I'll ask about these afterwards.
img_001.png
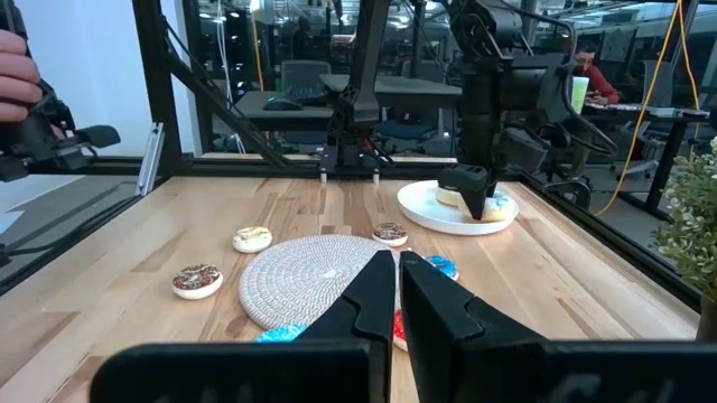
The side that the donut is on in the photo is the left.
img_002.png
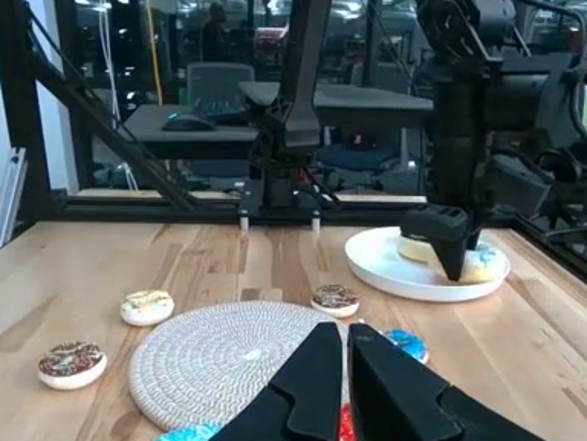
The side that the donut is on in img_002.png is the left.
